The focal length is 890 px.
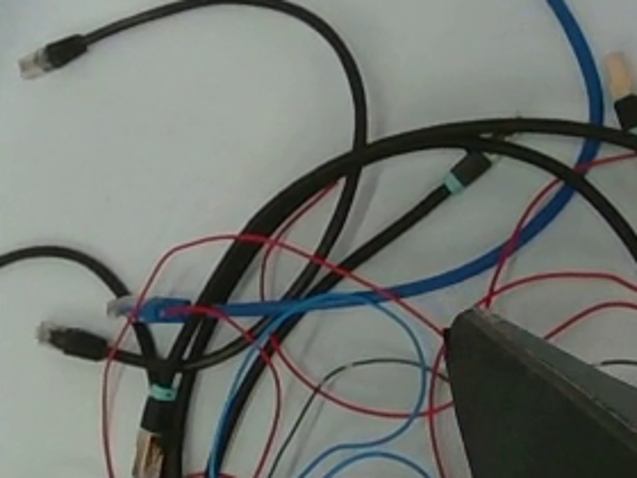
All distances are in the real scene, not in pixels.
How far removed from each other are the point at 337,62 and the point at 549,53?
0.321 ft

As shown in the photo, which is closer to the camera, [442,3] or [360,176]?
[360,176]

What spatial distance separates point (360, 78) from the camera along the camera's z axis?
0.414m

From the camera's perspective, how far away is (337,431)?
38.9 cm

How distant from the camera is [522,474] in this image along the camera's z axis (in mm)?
119

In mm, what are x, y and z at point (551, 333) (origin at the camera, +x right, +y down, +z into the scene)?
(90, 37, 362)

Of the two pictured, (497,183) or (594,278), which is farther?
(497,183)

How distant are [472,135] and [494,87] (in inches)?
1.27

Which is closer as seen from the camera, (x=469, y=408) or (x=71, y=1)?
(x=469, y=408)

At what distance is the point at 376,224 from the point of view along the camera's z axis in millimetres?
409

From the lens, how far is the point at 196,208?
44.3 cm

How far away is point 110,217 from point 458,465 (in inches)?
8.41

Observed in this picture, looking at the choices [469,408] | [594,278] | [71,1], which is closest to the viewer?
[469,408]

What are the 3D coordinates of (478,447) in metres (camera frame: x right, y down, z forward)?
(0.024, 0.031, 0.138)

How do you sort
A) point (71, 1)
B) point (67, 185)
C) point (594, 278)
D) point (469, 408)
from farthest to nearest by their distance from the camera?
point (71, 1), point (67, 185), point (594, 278), point (469, 408)

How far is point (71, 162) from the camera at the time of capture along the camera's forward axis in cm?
47.7

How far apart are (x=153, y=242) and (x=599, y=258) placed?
0.684ft

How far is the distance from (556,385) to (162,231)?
354mm

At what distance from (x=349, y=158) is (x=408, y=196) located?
0.033m

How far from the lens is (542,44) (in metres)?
0.408

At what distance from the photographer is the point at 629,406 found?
0.337ft

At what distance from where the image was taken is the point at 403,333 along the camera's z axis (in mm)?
391

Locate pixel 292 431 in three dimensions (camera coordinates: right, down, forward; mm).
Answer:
(-12, 82, 382)
